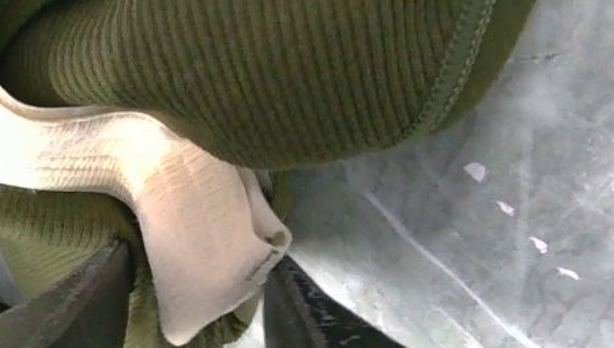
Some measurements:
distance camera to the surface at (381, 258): 14.6 cm.
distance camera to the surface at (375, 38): 8.6 cm.
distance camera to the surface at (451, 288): 14.3 cm.
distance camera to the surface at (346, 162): 13.4 cm.
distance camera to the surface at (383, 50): 8.7 cm.
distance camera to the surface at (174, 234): 12.2 cm.
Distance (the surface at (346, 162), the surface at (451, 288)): 4.0 cm.
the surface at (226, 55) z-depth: 8.8 cm.
